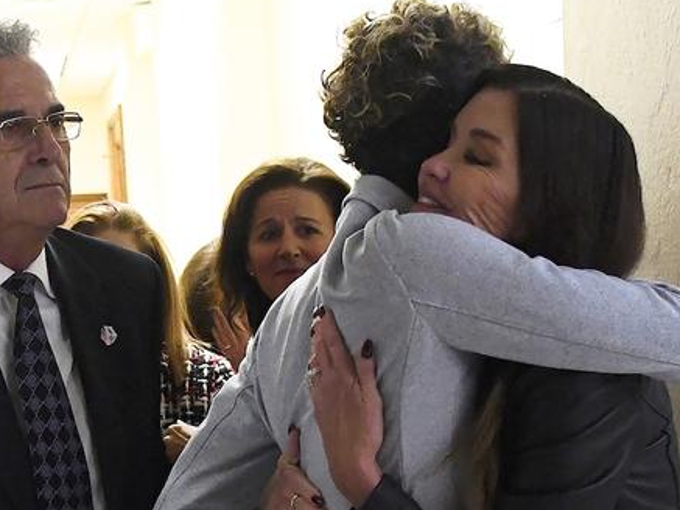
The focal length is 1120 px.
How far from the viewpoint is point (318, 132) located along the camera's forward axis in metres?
3.95

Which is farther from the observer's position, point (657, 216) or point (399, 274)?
point (657, 216)

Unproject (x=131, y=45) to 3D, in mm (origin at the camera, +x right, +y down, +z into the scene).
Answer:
(-1456, -1462, 7792)

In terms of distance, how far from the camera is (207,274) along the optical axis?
243cm

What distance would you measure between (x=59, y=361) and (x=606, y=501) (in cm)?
85

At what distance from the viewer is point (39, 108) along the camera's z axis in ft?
5.14

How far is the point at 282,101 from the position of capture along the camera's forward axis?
4545mm

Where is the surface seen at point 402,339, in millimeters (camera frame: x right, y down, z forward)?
(60, 81, 1079)

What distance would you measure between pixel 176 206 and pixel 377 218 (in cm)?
542

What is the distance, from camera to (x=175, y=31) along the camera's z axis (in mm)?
5945

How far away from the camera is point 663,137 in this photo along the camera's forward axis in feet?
4.77

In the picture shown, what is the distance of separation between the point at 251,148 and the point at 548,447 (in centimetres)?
373

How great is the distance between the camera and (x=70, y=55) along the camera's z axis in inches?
349

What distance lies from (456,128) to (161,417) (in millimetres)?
883

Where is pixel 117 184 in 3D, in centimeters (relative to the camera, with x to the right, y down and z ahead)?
(-197, -63, 985)

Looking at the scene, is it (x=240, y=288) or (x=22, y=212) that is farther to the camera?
(x=240, y=288)

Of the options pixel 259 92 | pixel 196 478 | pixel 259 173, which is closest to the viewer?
pixel 196 478

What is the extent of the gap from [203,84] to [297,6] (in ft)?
3.06

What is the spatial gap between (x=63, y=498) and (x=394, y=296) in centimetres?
69

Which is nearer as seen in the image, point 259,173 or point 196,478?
point 196,478

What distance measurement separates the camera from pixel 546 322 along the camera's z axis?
102 centimetres

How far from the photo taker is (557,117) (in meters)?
1.11

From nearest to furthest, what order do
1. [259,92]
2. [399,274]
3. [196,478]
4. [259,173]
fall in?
[399,274]
[196,478]
[259,173]
[259,92]
